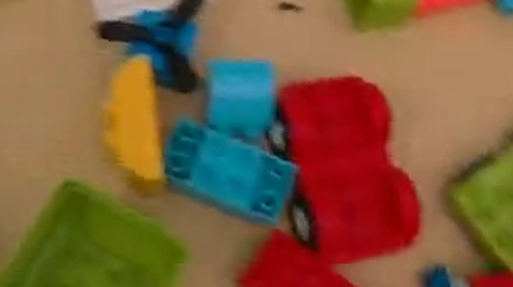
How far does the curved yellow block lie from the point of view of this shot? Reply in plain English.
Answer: Close to 307 millimetres.
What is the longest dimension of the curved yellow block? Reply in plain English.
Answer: 60 millimetres end to end.
